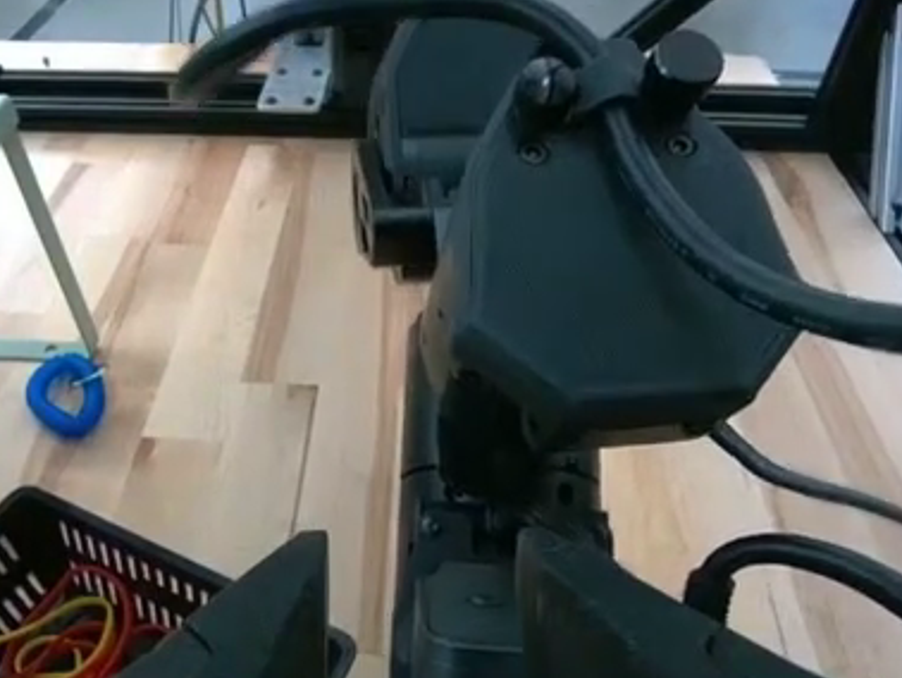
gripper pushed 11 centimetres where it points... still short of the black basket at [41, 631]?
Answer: yes
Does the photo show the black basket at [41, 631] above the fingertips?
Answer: no
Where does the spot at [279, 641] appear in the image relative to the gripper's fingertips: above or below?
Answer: below
